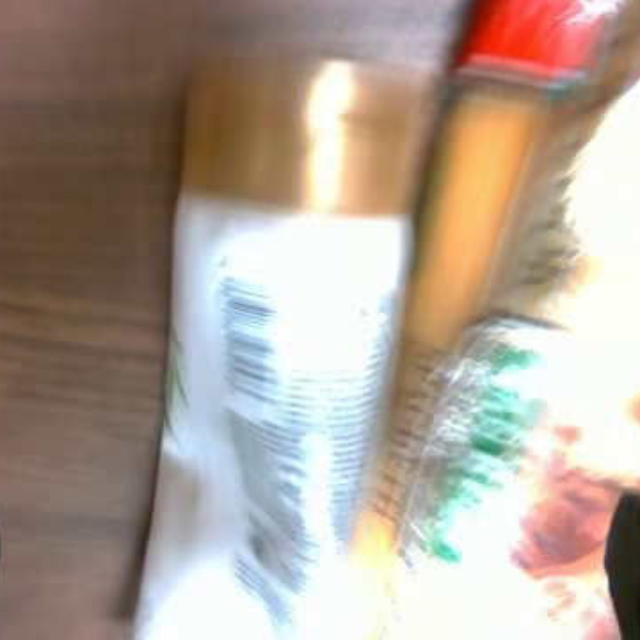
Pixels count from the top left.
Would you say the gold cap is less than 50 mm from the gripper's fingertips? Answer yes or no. No
